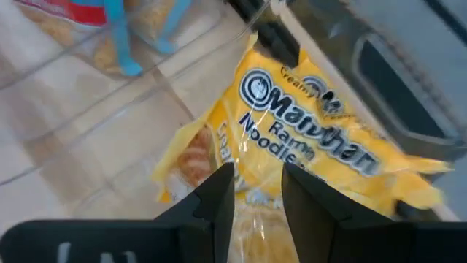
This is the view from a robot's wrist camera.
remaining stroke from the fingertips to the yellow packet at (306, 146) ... 30 mm
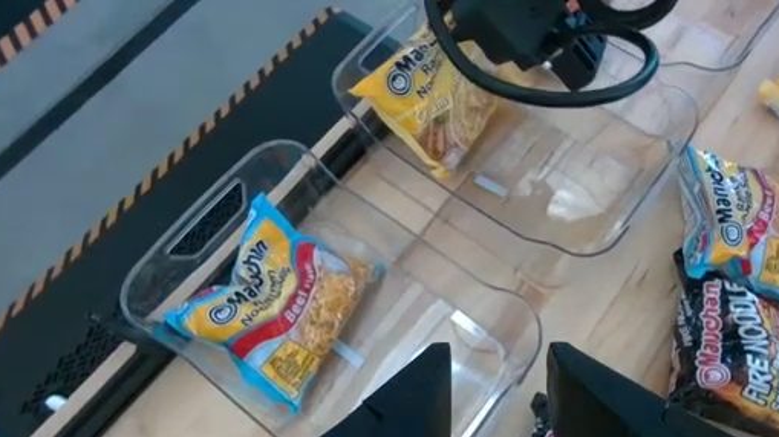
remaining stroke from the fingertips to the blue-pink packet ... 246 mm
